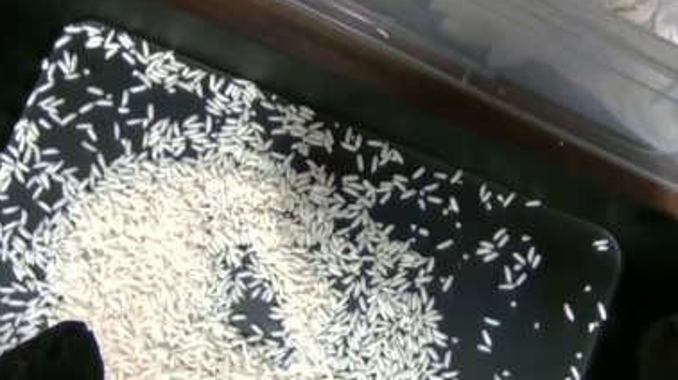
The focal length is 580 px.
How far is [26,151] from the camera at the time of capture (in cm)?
22.9

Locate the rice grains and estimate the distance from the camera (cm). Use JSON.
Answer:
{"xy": [237, 305], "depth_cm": 23.1}

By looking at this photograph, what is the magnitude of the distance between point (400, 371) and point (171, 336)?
0.090 meters

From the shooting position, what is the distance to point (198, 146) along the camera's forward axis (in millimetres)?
231

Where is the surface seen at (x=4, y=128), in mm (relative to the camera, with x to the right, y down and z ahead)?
(-128, -24, 227)

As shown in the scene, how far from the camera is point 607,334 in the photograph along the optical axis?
0.238 metres

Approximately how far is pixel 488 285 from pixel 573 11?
12.9 centimetres

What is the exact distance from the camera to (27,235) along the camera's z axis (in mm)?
229

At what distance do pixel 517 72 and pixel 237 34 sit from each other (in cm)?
11.1

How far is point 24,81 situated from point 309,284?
0.442 feet

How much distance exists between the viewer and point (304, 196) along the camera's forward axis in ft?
0.763

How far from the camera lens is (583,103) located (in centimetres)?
23.2

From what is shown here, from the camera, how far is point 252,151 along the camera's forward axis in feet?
0.761

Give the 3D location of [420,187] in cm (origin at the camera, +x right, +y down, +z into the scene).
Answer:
(3.3, -0.1, 23.4)

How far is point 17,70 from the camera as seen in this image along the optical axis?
0.222m
